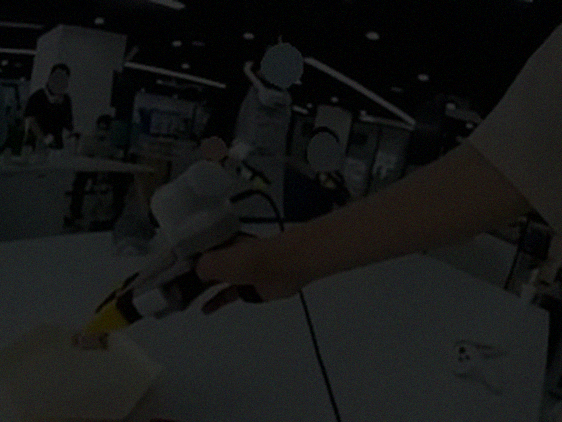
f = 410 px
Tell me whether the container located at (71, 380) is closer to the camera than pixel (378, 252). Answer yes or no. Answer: no
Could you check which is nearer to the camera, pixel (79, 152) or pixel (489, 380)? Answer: It's pixel (489, 380).
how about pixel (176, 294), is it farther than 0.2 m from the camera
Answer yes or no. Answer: yes
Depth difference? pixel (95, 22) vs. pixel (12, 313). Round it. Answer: Just about 4.38 m.
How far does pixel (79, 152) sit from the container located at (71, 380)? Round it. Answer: Somewhere around 3.85 m.
